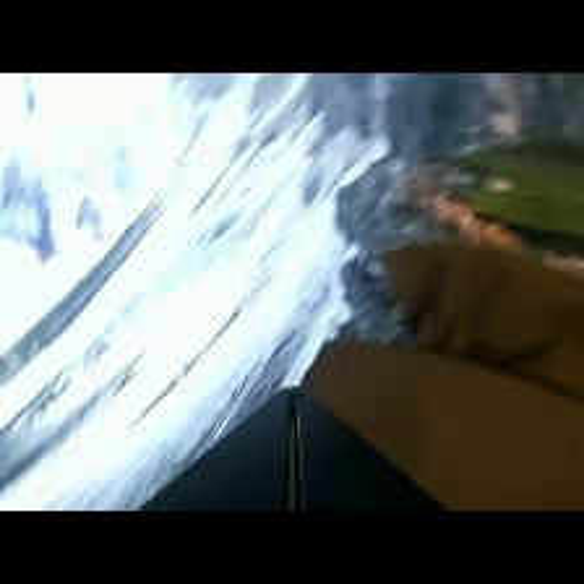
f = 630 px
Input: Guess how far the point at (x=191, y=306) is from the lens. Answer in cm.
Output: I'd estimate 40.5 cm.
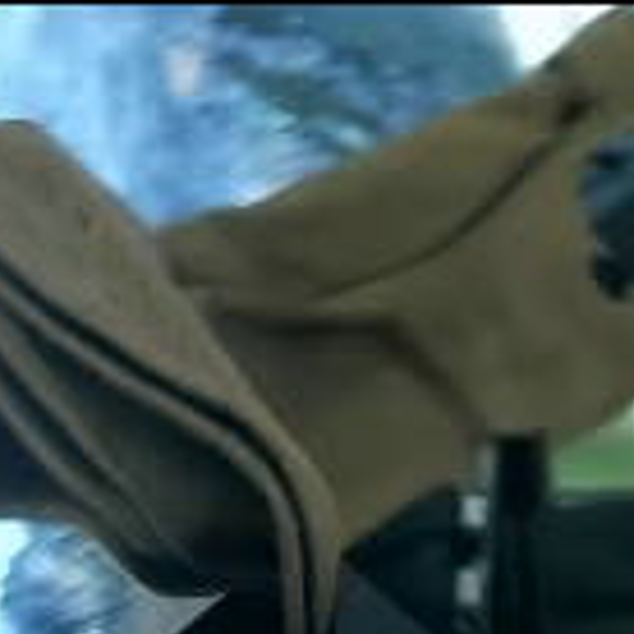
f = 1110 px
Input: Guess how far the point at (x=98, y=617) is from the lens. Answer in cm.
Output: I'd estimate 47.8 cm.
